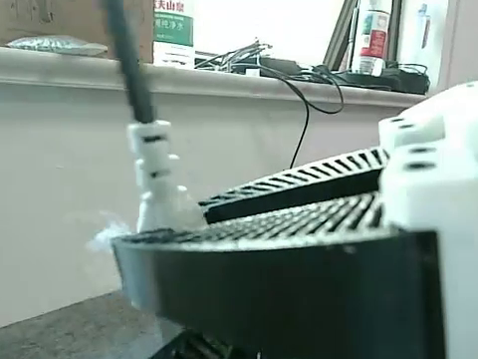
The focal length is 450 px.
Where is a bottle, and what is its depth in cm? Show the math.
Location: (378, 28)
Edge pixels: (355, 31), (388, 35)
Apparent span = √((388 - 355)² + (35 - 31)²) = 33 px
Real span ≈ 5.4 cm
Depth = focal length × real span / apparent span = 450 × 5.4 / 33 = 73.6 cm
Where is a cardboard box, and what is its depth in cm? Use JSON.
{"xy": [14, 16], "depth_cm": 37.1}
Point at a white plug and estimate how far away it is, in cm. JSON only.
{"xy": [166, 207], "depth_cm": 10.8}
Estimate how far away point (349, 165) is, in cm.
12.0
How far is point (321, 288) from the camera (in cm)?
6.8
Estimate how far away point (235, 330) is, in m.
0.08
